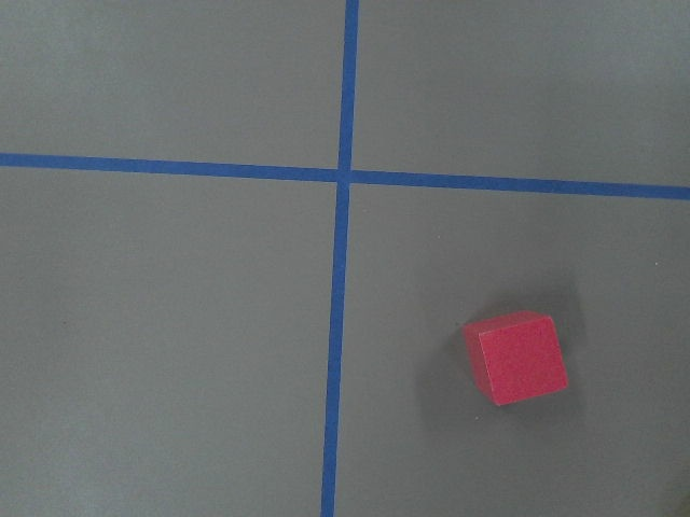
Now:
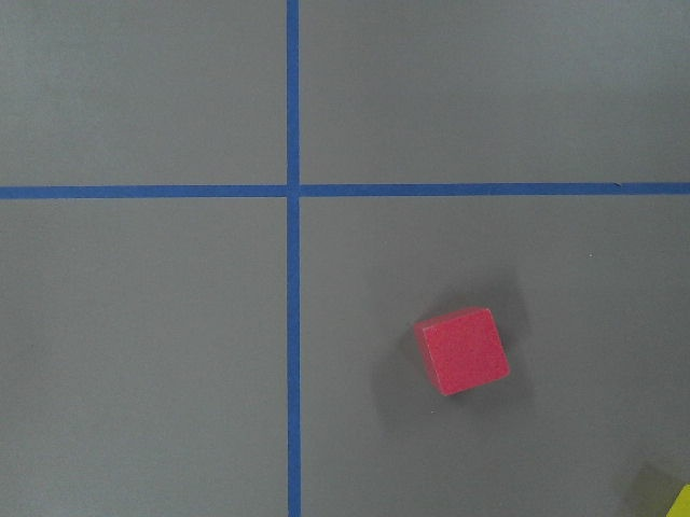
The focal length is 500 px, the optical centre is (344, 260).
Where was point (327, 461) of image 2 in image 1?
[363, 461]
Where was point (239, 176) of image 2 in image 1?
[288, 157]
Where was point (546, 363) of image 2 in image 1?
[600, 375]
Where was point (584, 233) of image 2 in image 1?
[652, 239]
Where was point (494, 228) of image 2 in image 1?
[556, 229]
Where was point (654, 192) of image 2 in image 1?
out of view
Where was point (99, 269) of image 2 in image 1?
[137, 248]
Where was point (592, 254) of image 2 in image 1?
[659, 263]
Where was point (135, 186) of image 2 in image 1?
[178, 162]
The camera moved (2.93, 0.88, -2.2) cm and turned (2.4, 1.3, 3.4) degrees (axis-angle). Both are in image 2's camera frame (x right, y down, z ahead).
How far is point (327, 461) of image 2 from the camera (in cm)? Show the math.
Same point in image 1: (363, 461)
Lens distortion: small
Corrected for the turn = (363, 461) rotated by (-2.4, -1.3, -3.4) degrees = (365, 484)
Parallax in x = 365 − 327 = 38 px
Pixels from centre = 365 − 344 = 21 px
Depth = (focal length × move right − pixels from centre × move ahead) ÷ parallax = (500 × 2.93 − 21 × (-2.2)) ÷ 38 = (1465 − (-46.2)) ÷ 38 = 1511.2 ÷ 38 = 39.8 cm
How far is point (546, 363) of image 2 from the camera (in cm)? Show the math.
Same point in image 1: (600, 375)
Lens distortion: small
Corrected for the turn = (600, 375) rotated by (-2.4, -1.3, -3.4) degrees = (595, 381)
Parallax in x = 595 − 546 = 49 px
Pixels from centre = 595 − 344 = 251 px
Depth = (focal length × move right − pixels from centre × move ahead) ÷ parallax = (500 × 2.93 − 251 × (-2.2)) ÷ 49 = (1465 − (-552.2)) ÷ 49 = 2017.2 ÷ 49 = 41.2 cm
